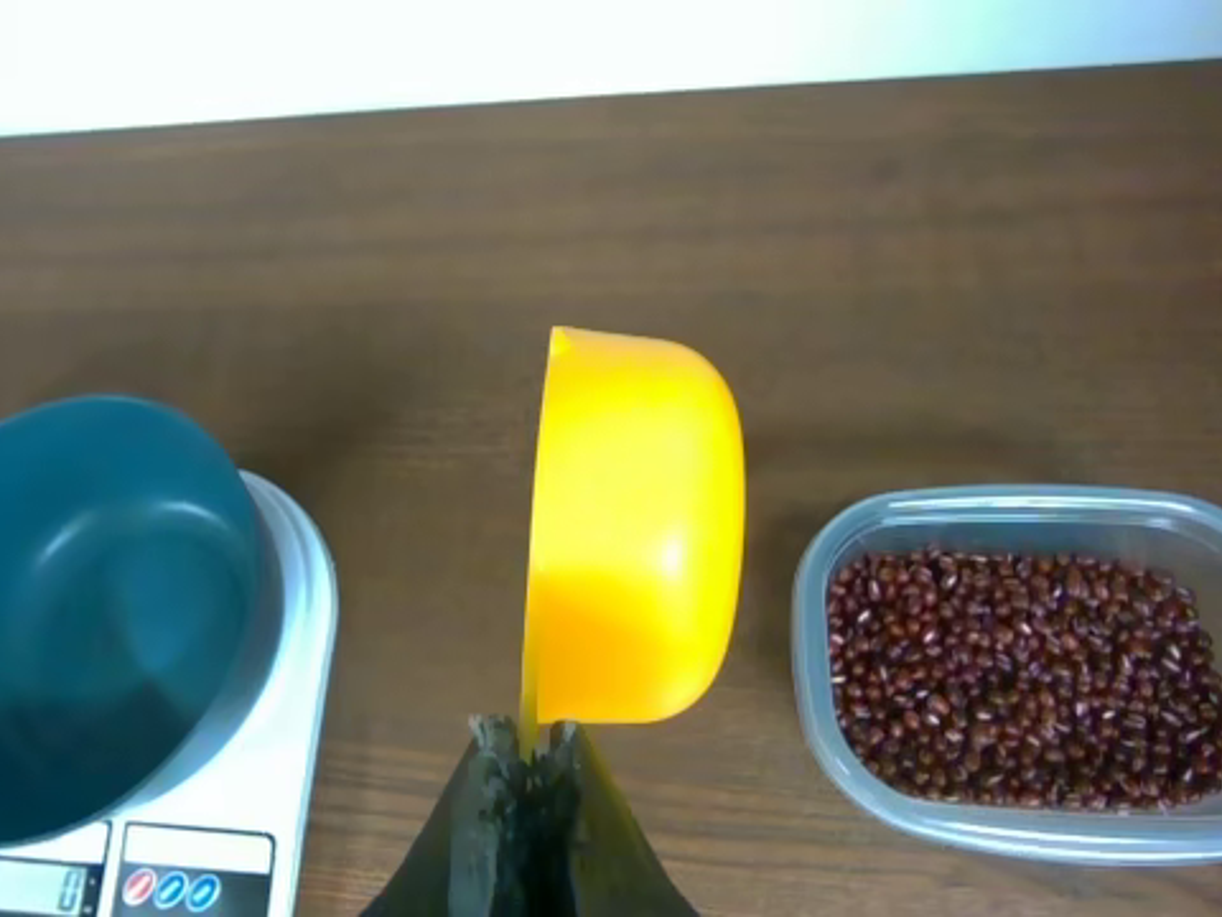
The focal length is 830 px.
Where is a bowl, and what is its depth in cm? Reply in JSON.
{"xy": [1157, 531], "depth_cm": 28.8}
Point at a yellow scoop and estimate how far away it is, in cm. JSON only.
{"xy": [637, 480], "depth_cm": 9.9}
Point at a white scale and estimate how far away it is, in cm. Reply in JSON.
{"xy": [197, 854], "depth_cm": 33.3}
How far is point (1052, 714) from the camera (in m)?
0.291
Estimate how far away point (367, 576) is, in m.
0.396
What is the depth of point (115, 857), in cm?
33.8
